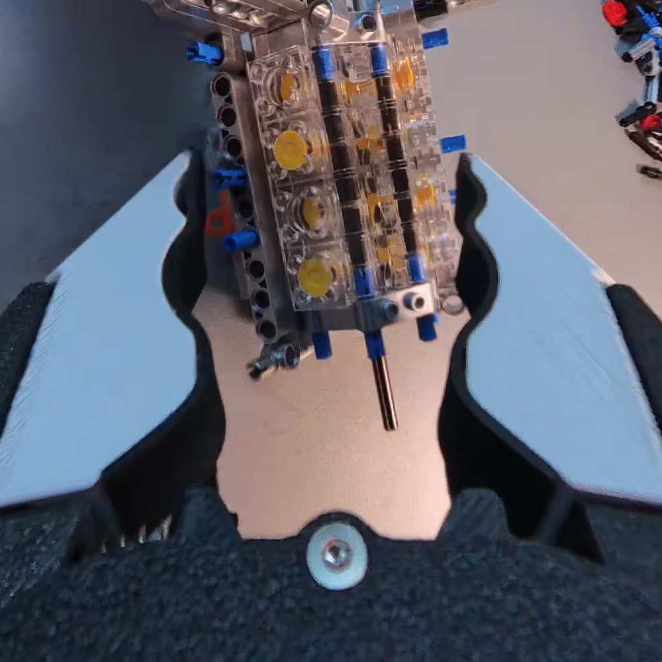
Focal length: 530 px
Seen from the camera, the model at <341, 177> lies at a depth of 0.13 meters.
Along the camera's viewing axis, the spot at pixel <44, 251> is 0.16 meters out.
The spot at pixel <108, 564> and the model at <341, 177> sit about 0.10 meters from each other.
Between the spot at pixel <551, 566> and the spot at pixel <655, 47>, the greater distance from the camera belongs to the spot at pixel <655, 47>.
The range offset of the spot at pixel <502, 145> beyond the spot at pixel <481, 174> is 0.11 meters.
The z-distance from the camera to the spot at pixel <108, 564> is 0.06 meters.
